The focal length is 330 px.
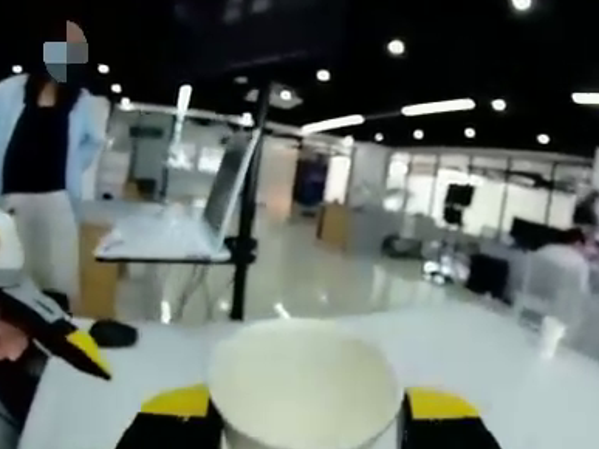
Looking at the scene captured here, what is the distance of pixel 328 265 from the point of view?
14.890 ft

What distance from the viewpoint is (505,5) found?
5.880 ft

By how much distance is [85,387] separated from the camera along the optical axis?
0.344 metres

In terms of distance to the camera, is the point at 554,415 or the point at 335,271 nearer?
the point at 554,415

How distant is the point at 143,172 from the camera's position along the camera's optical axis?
213.42 inches

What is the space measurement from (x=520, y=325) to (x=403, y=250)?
15.125ft

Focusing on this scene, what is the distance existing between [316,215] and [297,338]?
221.24 inches

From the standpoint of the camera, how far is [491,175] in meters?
4.808

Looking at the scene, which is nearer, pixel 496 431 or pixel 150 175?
pixel 496 431

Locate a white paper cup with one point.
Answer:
(302, 443)

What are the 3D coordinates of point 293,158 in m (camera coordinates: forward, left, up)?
(5.763, 0.110, 1.172)

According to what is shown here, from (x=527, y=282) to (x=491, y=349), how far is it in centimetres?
154.7

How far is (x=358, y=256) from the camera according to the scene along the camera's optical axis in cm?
523.9

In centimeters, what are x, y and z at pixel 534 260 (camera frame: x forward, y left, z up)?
(174.6, -154.5, -21.7)

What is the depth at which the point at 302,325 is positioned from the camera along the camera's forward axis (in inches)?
4.65

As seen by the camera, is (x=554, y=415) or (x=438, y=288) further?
(x=438, y=288)

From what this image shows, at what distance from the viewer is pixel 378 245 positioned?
206.59 inches

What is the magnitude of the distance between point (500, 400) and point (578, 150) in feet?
17.679
